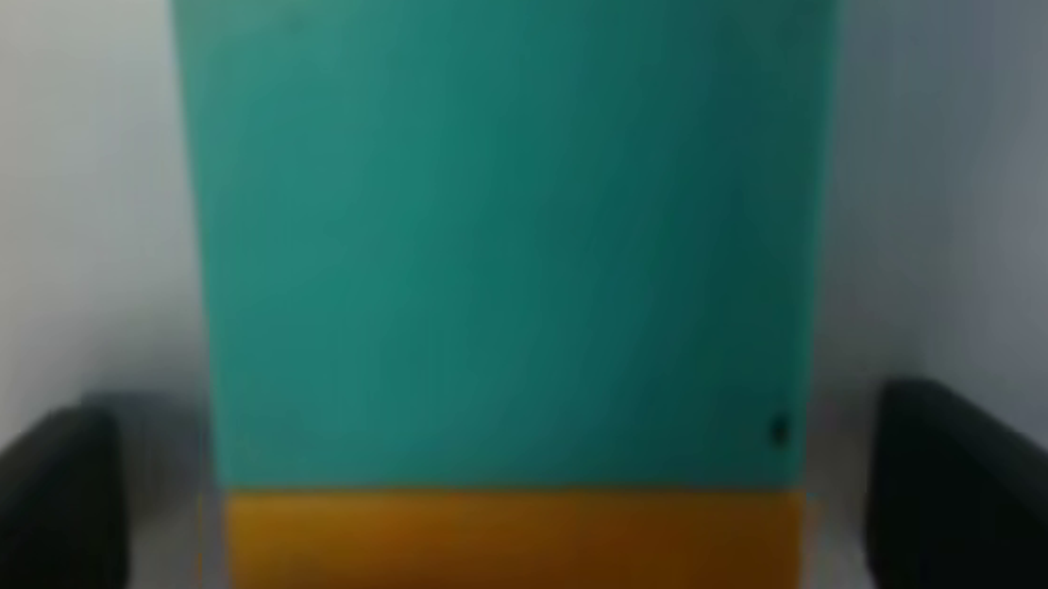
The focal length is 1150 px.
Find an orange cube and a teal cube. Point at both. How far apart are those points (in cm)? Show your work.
Orange cube: pixel (508, 554), depth ~ 9.2 cm
Teal cube: pixel (501, 182), depth ~ 8.2 cm
Difference in the image plane ~ 3.0 cm
Depth difference = 9.2 - 8.2 = 1.0 cm
Total distance = sqrt(difference in the image plane**2 + depth difference**2) = sqrt(3.0**2 + 1.0**2) = 3.2 cm
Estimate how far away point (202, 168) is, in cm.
8.2
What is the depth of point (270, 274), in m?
0.085
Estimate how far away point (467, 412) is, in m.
0.088
